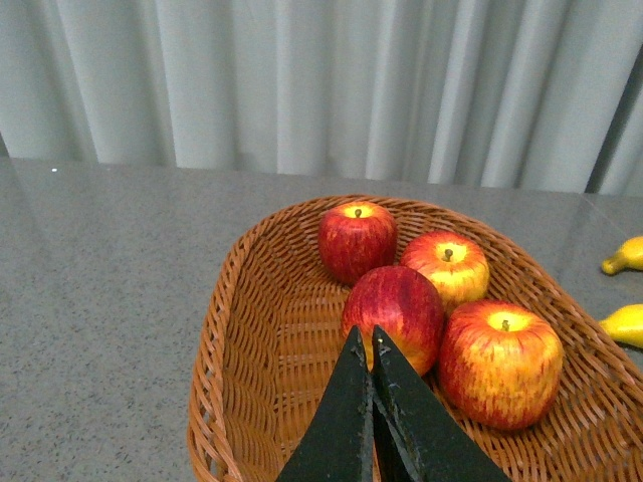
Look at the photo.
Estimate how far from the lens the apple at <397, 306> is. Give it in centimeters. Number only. 24.3
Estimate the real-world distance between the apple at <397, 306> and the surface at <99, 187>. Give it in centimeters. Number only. 51.0
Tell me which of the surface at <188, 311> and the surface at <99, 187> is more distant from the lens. surface at <99, 187>
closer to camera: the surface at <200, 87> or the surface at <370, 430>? surface at <370, 430>
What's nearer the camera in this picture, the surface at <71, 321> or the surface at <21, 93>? surface at <71, 321>
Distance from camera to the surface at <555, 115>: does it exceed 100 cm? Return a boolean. false
